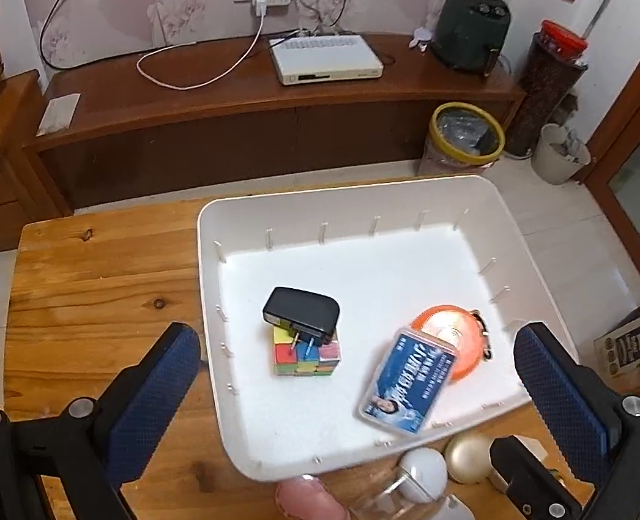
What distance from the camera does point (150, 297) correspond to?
0.371 m

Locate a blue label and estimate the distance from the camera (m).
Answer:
(409, 382), 0.298 m

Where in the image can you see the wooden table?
(96, 293)

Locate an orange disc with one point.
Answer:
(448, 334)

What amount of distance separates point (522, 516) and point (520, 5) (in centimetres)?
164.2

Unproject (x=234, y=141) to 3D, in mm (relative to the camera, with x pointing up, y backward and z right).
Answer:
(361, -1106, -270)

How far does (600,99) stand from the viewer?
1193mm

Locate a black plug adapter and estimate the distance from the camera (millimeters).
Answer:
[301, 310], 298 millimeters

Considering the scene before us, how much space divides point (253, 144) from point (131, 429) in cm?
114.8

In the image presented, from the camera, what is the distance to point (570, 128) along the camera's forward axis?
1.404 m

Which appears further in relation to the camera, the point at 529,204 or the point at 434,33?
the point at 529,204

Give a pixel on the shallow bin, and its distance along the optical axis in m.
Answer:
[530, 263], 0.336 m

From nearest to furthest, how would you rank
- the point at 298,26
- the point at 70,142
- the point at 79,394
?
1. the point at 79,394
2. the point at 70,142
3. the point at 298,26

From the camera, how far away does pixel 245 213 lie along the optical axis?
354mm

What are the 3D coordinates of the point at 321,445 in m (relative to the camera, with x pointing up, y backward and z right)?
(-0.170, -0.314, -0.002)

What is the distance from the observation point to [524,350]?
9.8cm

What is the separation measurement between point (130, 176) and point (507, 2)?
1555 millimetres

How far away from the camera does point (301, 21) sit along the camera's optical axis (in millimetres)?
1146

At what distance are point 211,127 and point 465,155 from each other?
77.4 centimetres

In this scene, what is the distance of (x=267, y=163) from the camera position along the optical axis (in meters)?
1.234

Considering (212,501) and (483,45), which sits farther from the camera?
(483,45)

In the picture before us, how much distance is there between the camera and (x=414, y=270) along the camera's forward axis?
41.7 centimetres
